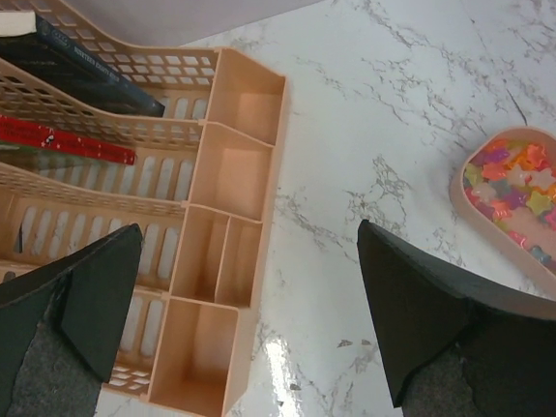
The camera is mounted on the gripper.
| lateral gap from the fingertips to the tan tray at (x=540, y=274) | 25 centimetres to the right |
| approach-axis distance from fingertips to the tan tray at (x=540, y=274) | 7 centimetres |
